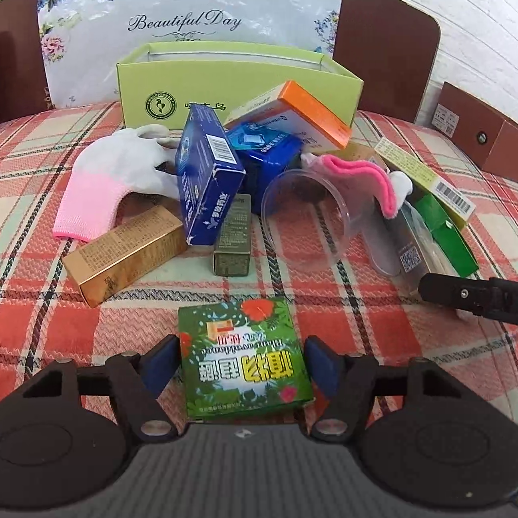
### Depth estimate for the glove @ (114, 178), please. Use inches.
Its depth is about 8.0 in.

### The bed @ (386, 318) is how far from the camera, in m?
It's roughly 0.184 m from the lens.

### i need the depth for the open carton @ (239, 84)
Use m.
The camera is 0.279 m from the open carton @ (239, 84).

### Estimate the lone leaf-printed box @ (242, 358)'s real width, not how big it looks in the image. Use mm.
Approximately 56 mm.

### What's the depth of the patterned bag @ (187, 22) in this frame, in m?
0.328 m.

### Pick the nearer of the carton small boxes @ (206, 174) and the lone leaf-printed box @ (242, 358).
Going with the lone leaf-printed box.

